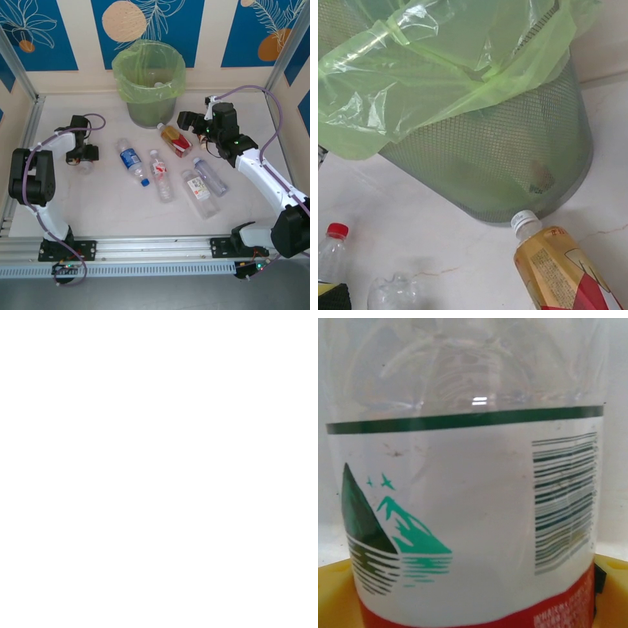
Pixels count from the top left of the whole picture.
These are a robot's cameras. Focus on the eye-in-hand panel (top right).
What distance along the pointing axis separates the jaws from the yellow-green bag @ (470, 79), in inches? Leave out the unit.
5.0
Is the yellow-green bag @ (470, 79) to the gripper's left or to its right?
left
